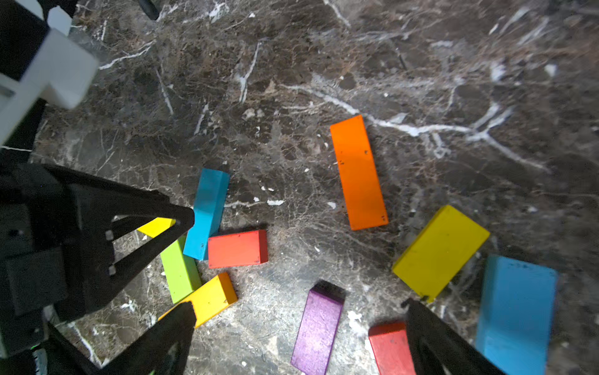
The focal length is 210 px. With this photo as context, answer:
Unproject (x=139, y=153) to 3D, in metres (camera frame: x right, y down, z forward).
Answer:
(-0.225, -0.052, 0.299)

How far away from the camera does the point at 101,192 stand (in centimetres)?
11.8

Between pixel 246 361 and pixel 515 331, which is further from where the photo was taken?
pixel 246 361

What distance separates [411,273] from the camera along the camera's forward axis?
15.1 cm

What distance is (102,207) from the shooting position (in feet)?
0.381

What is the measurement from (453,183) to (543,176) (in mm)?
52

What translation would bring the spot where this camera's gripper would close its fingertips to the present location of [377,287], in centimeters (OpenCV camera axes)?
(6.5, 2.1, 7.5)

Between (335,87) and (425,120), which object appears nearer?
(425,120)

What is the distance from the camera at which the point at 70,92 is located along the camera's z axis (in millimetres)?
111

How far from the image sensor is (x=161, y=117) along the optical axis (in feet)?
0.960

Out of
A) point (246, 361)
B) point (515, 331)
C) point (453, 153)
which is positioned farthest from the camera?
point (246, 361)

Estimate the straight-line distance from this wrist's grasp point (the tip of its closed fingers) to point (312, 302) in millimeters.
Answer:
85

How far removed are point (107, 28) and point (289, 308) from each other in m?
0.536

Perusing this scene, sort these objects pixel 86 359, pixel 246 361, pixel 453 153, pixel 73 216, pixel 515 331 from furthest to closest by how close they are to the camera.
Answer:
pixel 86 359, pixel 246 361, pixel 453 153, pixel 515 331, pixel 73 216

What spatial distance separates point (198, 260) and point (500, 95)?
1.021 feet

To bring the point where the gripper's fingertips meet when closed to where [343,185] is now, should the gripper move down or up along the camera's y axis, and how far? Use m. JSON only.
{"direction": "up", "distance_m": 0.056}

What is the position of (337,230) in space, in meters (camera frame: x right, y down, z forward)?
(0.036, 0.032, 0.188)

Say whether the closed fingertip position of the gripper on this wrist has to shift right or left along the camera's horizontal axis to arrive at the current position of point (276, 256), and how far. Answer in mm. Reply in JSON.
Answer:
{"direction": "left", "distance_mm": 20}

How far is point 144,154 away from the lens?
29.5 centimetres

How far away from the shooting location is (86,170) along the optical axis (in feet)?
1.113

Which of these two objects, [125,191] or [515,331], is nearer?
[515,331]

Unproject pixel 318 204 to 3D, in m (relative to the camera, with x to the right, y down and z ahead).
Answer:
(0.021, 0.010, 0.197)

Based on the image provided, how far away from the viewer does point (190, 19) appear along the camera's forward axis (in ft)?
0.988

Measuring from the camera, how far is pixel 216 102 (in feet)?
0.854

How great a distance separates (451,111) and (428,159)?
4.0 cm

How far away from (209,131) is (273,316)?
206 mm

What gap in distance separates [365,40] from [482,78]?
0.342 feet
